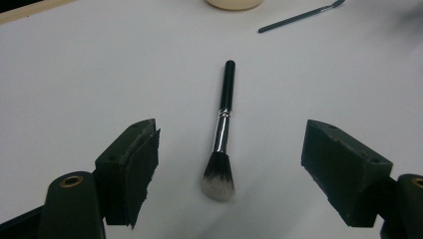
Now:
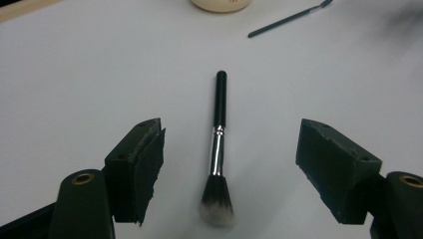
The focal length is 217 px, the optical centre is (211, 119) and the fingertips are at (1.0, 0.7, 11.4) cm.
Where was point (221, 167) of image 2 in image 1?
[225, 146]
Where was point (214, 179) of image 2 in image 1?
[218, 155]
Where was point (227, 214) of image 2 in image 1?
[228, 188]
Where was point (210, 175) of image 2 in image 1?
[213, 152]
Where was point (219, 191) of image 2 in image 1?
[222, 166]
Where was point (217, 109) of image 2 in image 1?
[224, 95]
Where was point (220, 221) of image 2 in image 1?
[221, 194]
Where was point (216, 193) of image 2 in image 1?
[219, 167]
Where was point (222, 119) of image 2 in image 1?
[229, 104]
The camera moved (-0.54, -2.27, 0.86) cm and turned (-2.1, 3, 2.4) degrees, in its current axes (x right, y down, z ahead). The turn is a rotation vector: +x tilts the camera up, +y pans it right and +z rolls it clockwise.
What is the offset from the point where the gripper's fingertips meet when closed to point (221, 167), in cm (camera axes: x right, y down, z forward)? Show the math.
In image 1: (225, 146)
Lens distortion: small
Without the rotation = (225, 146) rotated by (2.1, -3, -2.4) degrees = (215, 138)
Disparity in y = 138 - 167 = -29 px
Pixels from centre = 138 - 119 = 19 px
Depth = (focal length * move down - pixels from centre * move ahead) / disparity = (217 * (-2.27) - 19 * 0.86) / (-29) = (-492.59 - 16.34) / (-29) = -508.93 / (-29) = 17.5 cm
Right of the camera = (x - centre x) * depth / focal length = (221 - 211) * 17.5 / 217 = 0.8 cm
Down from the camera = (y - centre y) * depth / focal length = (167 - 119) * 17.5 / 217 = 3.9 cm
Offset = (right, down, depth) - fingertips = (0.8, 3.9, 17.5) - (1.0, 0.7, 11.4) = (-0.2, 3.2, 6.1) cm
Would the fingertips close on that exact spot? no
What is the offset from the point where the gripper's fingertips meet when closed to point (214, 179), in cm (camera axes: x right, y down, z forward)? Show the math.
In image 1: (218, 155)
Lens distortion: small
Without the rotation = (218, 155) rotated by (2.1, -3, -2.4) degrees = (208, 147)
Disparity in y = 147 - 179 = -32 px
Pixels from centre = 147 - 119 = 28 px
Depth = (focal length * move down - pixels from centre * move ahead) / disparity = (217 * (-2.27) - 28 * 0.86) / (-32) = (-492.59 - 24.08) / (-32) = -516.67 / (-32) = 16.1 cm
Right of the camera = (x - centre x) * depth / focal length = (214 - 211) * 16.1 / 217 = 0.2 cm
Down from the camera = (y - centre y) * depth / focal length = (179 - 119) * 16.1 / 217 = 4.5 cm
Offset = (right, down, depth) - fingertips = (0.2, 4.5, 16.1) - (1.0, 0.7, 11.4) = (-0.8, 3.8, 4.7) cm
Would the fingertips close on that exact spot? no
